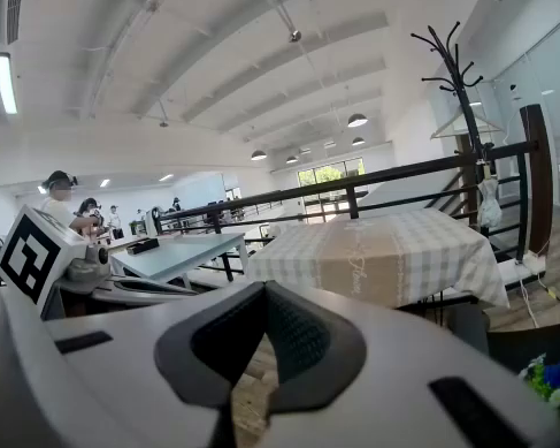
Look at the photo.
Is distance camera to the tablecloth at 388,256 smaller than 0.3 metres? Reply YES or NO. NO
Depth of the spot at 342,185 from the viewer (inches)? Approximately 45.5 inches.
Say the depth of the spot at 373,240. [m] Depth: 0.729 metres.
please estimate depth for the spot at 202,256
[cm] Depth: 102.0 centimetres.
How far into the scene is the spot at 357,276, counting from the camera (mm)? Estimated at 645 millimetres.
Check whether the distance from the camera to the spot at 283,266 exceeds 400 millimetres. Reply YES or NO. YES
